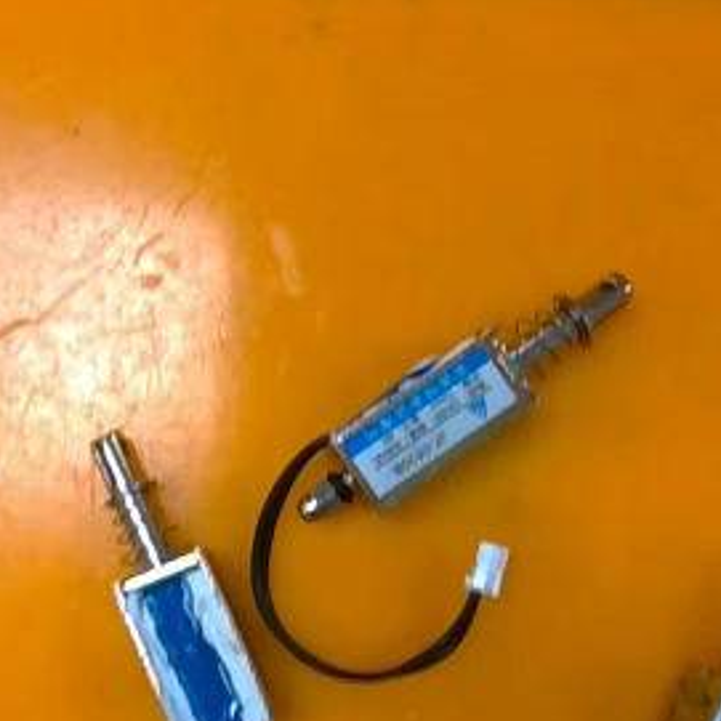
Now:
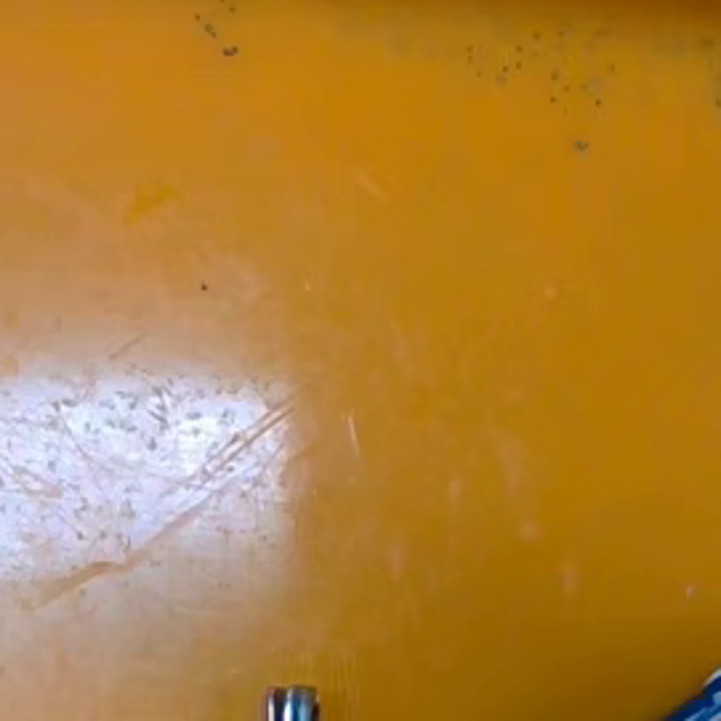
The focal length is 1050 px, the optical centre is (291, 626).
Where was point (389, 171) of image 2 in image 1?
[196, 46]
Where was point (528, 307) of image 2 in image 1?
[289, 139]
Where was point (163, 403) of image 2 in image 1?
[55, 210]
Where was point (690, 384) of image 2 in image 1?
[394, 189]
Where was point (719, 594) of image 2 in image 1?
[414, 326]
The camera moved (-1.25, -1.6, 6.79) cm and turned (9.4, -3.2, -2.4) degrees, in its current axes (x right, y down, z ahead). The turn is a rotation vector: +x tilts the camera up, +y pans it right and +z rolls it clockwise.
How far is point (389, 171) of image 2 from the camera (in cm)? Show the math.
Match in image 1: (196, 46)
Lens distortion: small
Corrected for the turn = (196, 46) rotated by (-9.4, 3.2, 2.4) degrees = (279, 253)
Shift in x = 279 − 389 = -110 px
Pixels from centre = 279 − 291 = -12 px
Depth = (focal length × move right − pixels from centre × move ahead) ÷ shift = (1050 × (-1.25) − (-12) × 6.79) ÷ (-110) = (-1312.5 − (-81.48)) ÷ (-110) = -1231.02 ÷ (-110) = 11.2 cm
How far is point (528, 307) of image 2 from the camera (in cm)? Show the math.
Match in image 1: (289, 139)
Lens distortion: small
Corrected for the turn = (289, 139) rotated by (-9.4, 3.2, 2.4) degrees = (362, 336)
Shift in x = 362 − 528 = -166 px
Pixels from centre = 362 − 291 = 71 px
Depth = (focal length × move right − pixels from centre × move ahead) ÷ shift = (1050 × (-1.25) − 71 × 6.79) ÷ (-166) = (-1312.5 − 482.09) ÷ (-166) = -1794.59 ÷ (-166) = 10.8 cm
